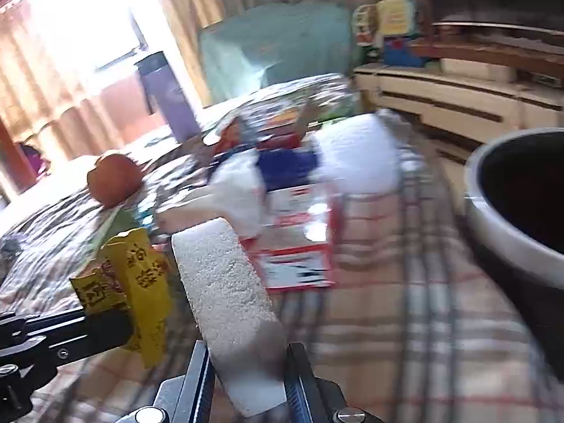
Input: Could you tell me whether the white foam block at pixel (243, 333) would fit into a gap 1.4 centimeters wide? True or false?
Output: False
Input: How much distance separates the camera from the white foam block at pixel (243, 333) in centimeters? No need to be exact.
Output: 11 centimeters
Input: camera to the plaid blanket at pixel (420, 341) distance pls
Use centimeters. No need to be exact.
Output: 15 centimeters
